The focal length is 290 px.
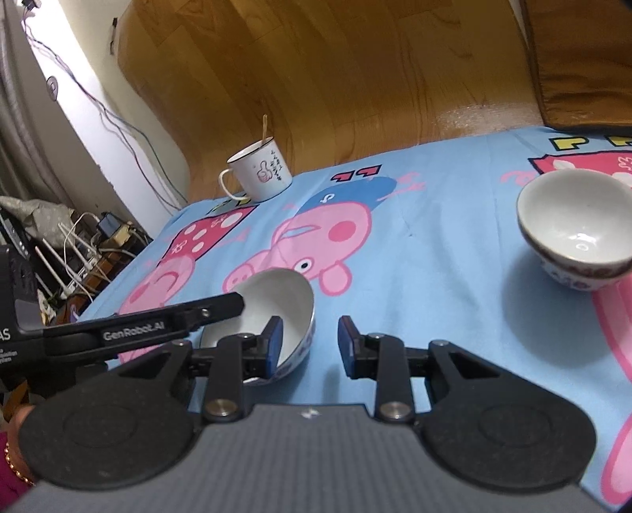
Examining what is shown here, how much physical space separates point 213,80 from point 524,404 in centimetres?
63.5

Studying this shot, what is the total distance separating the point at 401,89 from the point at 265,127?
242mm

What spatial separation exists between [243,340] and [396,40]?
45.1 cm

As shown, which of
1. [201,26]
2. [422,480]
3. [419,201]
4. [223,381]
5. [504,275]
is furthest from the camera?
[201,26]

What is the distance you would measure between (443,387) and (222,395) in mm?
55

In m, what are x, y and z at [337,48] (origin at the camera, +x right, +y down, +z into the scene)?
(0.049, -0.325, 0.382)

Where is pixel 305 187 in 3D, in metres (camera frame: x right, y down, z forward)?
(-0.002, -0.100, 0.438)

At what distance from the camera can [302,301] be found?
0.17 metres

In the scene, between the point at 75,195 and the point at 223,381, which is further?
the point at 75,195

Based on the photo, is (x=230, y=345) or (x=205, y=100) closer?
(x=230, y=345)

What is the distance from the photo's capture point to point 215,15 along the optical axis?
0.39 meters

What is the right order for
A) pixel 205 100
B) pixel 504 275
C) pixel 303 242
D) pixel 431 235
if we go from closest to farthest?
1. pixel 504 275
2. pixel 431 235
3. pixel 303 242
4. pixel 205 100

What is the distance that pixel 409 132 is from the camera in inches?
16.25

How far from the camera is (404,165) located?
349 mm

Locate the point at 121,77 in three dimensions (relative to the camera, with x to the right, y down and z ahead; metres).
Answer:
(-0.478, -0.455, 0.550)

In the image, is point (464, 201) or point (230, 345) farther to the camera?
point (464, 201)

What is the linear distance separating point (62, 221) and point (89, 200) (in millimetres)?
124

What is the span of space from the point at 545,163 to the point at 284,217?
0.32 meters

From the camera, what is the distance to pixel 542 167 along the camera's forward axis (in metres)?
0.21

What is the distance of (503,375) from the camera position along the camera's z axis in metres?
0.06

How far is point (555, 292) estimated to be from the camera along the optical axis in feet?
0.42

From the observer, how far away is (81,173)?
2.128ft

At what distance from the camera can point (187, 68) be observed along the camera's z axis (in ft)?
1.59
